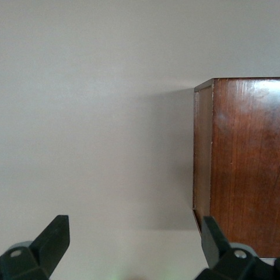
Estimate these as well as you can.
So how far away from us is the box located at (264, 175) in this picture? Around 40.0 cm.
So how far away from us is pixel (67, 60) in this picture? Around 60.9 cm.
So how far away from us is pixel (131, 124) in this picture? Around 62.0 cm.
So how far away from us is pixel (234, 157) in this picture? Around 40.0 cm.
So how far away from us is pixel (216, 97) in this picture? Around 38.8 cm.
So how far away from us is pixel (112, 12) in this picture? Around 58.2 cm.
